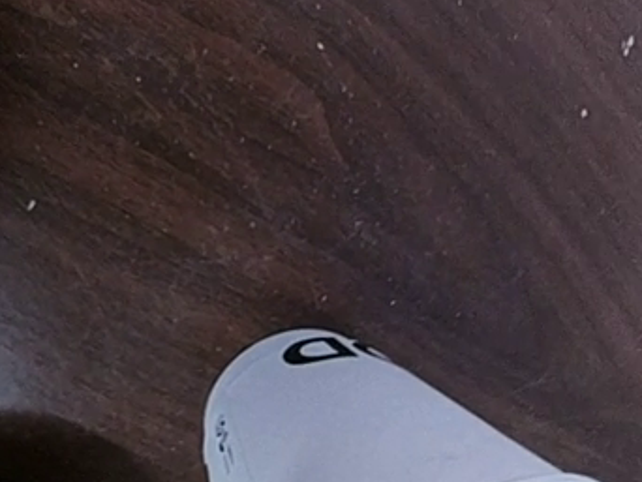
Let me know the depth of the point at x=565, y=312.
234 mm

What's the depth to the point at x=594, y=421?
258 mm

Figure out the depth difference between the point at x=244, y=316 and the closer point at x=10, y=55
41 mm

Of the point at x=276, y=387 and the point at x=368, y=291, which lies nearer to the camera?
The point at x=276, y=387

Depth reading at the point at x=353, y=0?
176 mm

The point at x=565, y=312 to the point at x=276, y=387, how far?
129 mm

